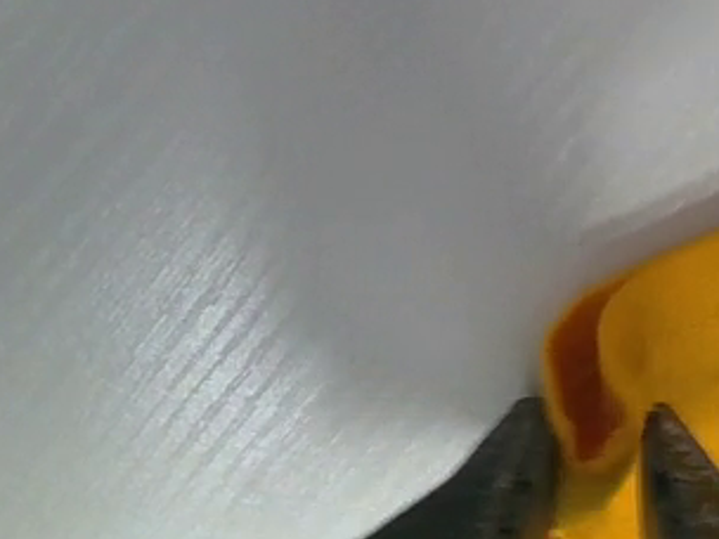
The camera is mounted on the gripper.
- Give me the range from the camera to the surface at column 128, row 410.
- ~0.146 meters
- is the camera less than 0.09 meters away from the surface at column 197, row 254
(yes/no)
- no
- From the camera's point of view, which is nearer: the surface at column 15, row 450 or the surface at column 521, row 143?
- the surface at column 521, row 143
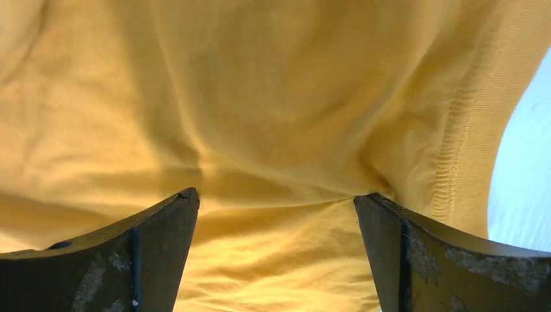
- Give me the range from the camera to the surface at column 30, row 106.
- ~0.132 meters
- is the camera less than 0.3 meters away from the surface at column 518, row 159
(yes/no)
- yes
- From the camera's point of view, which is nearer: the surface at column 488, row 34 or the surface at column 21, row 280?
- the surface at column 21, row 280
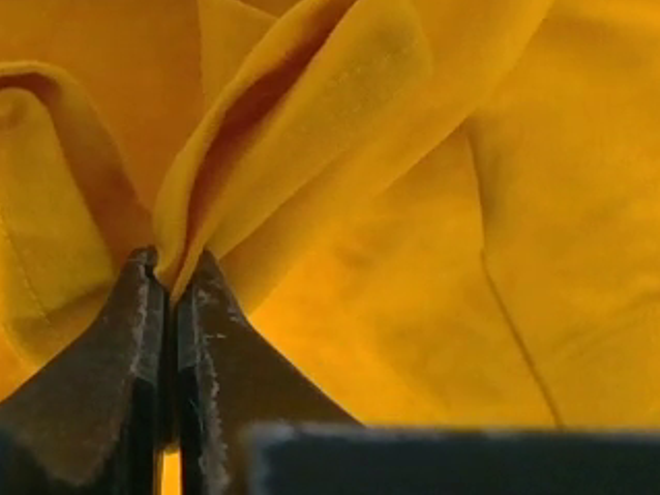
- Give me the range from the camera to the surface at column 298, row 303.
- ~0.227 meters
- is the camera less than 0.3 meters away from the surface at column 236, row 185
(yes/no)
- yes
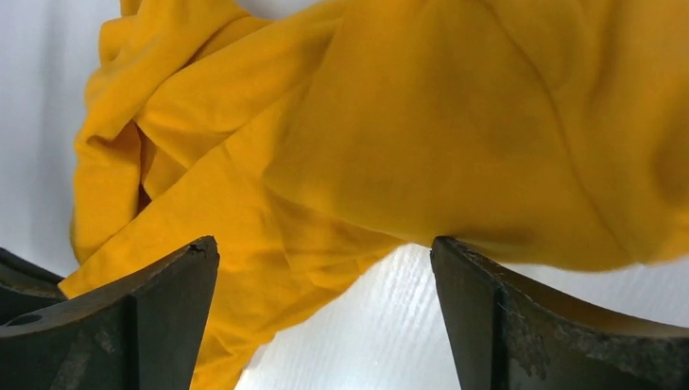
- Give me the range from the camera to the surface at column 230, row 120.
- ~0.198 meters
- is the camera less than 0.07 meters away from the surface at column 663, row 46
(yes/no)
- no
